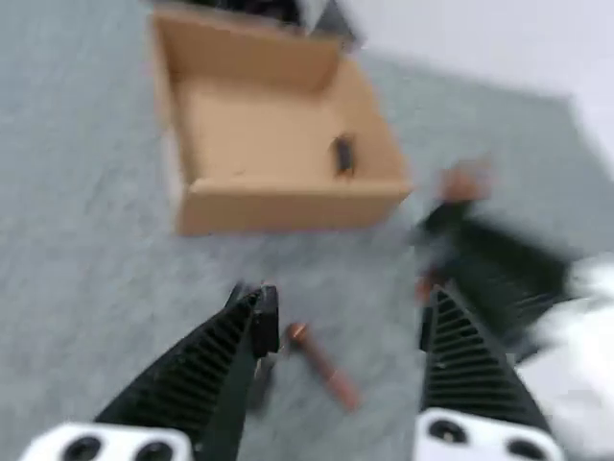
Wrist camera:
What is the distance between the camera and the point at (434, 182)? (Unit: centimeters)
It's about 43.8cm away.
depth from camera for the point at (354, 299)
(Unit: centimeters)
33.8cm from the camera.
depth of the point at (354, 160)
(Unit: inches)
Its depth is about 16.0in.
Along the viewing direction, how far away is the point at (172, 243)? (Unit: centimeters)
31.4cm from the camera.
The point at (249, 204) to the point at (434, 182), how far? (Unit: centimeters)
Just about 21.9cm.
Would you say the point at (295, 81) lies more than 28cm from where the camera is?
Yes
